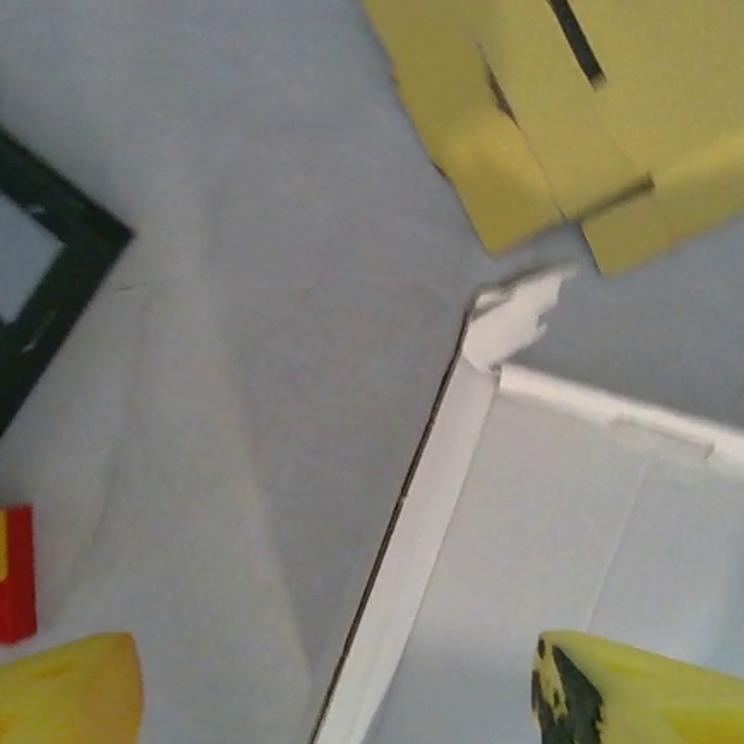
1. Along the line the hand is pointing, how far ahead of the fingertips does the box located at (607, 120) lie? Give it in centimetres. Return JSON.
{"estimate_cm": 20.4}
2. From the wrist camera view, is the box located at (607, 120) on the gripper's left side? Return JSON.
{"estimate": false}
